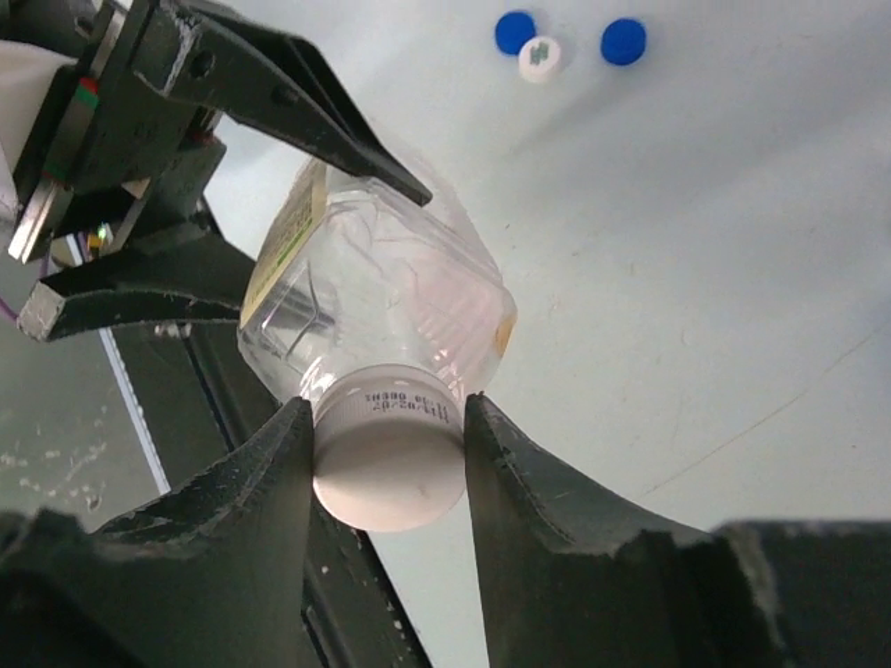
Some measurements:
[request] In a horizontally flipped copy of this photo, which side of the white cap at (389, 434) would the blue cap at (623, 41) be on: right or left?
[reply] Left
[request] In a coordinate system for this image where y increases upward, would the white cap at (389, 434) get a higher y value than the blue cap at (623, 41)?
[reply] No
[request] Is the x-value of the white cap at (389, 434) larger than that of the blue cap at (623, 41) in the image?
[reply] No
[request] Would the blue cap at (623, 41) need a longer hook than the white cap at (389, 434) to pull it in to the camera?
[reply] Yes
